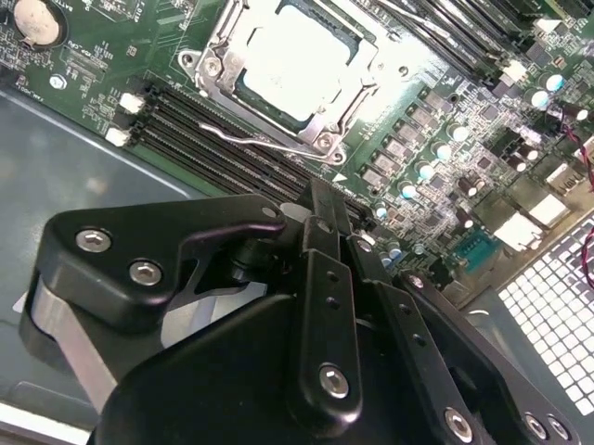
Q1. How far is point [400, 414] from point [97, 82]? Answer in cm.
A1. 20.7cm.

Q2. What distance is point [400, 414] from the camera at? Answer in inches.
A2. 2.7in.

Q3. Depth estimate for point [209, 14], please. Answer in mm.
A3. 177mm.

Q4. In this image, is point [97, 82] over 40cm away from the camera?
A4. No.

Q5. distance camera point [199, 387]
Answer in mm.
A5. 59mm.

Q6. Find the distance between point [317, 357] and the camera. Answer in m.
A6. 0.066m.

